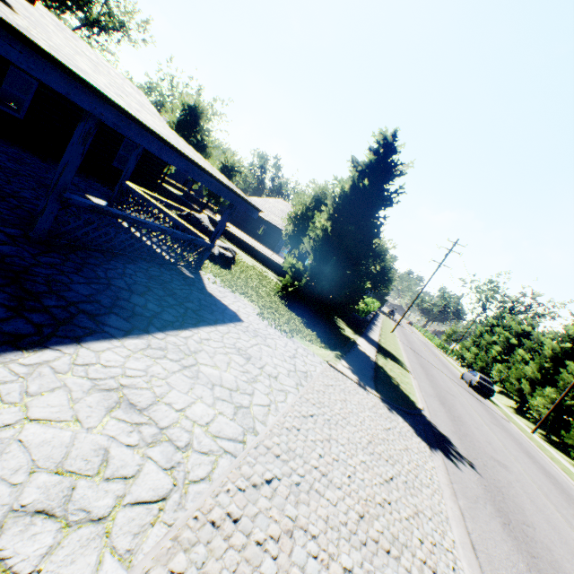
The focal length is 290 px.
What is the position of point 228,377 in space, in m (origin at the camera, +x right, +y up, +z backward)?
(-1.04, -1.59, -5.07)

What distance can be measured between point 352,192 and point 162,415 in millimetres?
13206

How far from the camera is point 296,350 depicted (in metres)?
8.47

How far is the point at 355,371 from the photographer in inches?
380

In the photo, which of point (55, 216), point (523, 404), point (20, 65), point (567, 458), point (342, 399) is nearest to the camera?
point (20, 65)

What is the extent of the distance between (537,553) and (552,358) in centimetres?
3151

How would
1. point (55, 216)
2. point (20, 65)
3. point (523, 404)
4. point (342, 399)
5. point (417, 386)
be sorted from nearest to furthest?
point (20, 65) < point (55, 216) < point (342, 399) < point (417, 386) < point (523, 404)

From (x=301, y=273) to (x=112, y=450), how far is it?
12284mm

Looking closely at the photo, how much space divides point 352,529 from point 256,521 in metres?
1.37

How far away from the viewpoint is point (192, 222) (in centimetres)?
1232

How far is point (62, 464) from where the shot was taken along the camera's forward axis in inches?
95.0

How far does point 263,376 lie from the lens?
584 centimetres

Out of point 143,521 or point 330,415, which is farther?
point 330,415

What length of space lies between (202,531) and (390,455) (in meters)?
4.45

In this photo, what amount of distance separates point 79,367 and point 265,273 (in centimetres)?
1511

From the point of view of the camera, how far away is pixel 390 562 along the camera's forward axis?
131 inches

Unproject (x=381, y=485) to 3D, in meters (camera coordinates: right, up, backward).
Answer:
(1.52, -3.19, -4.61)

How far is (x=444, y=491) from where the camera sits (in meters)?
5.77

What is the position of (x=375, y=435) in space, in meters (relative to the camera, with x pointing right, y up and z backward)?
(1.90, -3.19, -6.16)

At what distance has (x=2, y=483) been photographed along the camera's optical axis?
6.83 ft

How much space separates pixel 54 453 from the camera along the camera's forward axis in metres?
2.45

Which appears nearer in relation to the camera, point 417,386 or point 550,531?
point 550,531

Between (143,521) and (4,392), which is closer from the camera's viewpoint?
(143,521)
